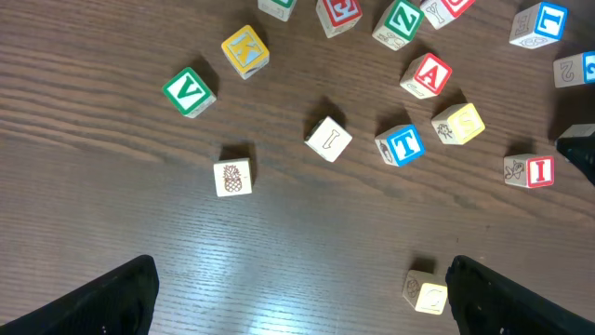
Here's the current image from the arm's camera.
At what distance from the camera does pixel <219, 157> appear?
11.4 inches
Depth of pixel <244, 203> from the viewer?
11.7 inches
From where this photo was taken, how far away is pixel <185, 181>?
11.4 inches
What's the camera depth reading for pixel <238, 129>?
11.4 inches
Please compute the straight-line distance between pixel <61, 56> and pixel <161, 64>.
3.3 inches
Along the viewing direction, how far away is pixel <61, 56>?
10.4 inches
